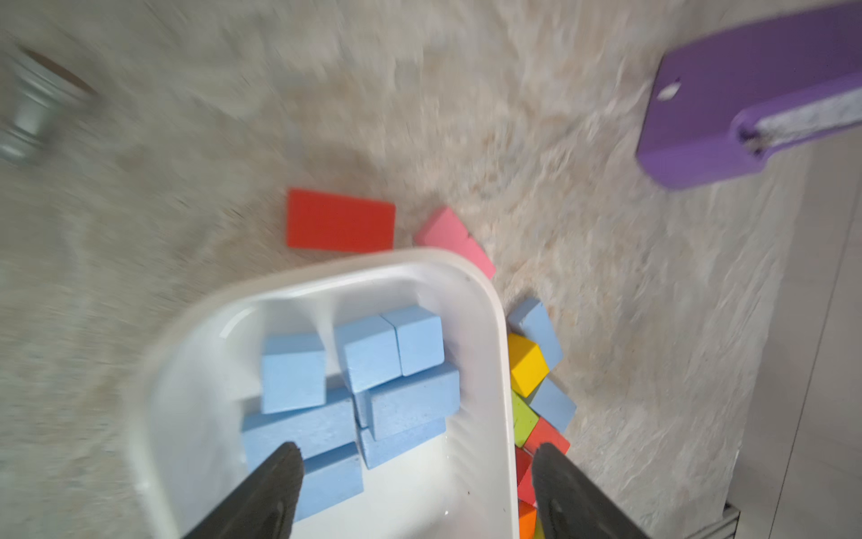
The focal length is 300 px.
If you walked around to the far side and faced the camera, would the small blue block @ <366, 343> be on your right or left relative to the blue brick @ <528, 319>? right
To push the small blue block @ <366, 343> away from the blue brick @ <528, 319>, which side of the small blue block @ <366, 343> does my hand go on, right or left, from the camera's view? right
